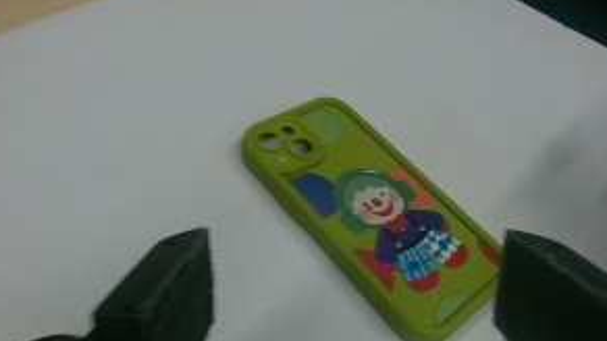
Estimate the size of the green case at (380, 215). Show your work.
Actual size ≈ 14.6 cm
Edges: (287, 113), (471, 314)
Apparent size = √((471 - 287)² + (314 - 113)²) = 273 px
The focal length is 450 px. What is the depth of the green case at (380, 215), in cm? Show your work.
Distance from the camera = focal length × actual size / apparent size = 450 × 14.6 / 273 = 24.1 cm
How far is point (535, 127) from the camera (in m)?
0.313
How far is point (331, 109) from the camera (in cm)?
27.0
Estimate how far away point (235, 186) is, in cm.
23.7
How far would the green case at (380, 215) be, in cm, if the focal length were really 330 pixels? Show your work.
Distance from the camera = focal length × actual size / apparent size = 330 × 14.6 / 273 = 17.6 cm
